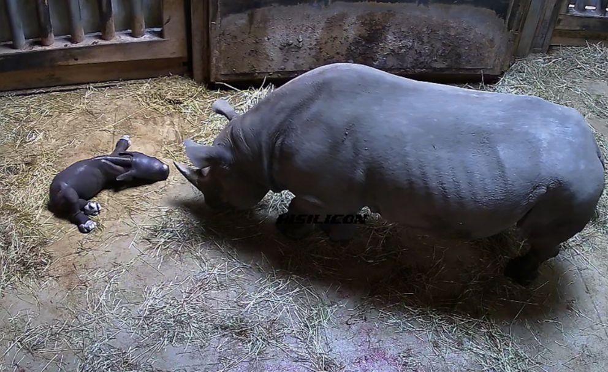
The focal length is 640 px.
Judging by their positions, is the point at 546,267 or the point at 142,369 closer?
the point at 142,369

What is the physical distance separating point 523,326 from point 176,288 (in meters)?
1.69

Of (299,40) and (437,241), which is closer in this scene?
(437,241)

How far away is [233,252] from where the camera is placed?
3299 millimetres

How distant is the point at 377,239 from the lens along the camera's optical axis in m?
3.44

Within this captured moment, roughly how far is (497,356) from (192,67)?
9.06ft

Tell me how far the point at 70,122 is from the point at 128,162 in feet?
2.57

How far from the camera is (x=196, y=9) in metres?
4.08

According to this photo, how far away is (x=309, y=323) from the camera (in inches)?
118

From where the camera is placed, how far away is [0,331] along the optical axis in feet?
9.32

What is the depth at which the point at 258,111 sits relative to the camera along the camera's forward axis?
3.06 metres

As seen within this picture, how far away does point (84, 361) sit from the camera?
9.00 ft

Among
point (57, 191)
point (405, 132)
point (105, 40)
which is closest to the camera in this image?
point (405, 132)

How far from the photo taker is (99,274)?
3121 mm

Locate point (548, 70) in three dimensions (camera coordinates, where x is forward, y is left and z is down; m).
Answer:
(4.95, -1.90, -0.89)

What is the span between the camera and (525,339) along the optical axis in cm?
303

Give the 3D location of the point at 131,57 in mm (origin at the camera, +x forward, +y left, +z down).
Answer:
(4250, 1150, -858)

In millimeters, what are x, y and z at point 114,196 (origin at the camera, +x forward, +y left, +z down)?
(3559, 1055, 58)

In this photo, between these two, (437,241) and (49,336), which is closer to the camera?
(49,336)

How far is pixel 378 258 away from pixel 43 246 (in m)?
1.71

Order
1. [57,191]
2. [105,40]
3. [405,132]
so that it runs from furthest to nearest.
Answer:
[105,40], [57,191], [405,132]

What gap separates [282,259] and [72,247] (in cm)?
107

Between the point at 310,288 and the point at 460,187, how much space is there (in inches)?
36.6
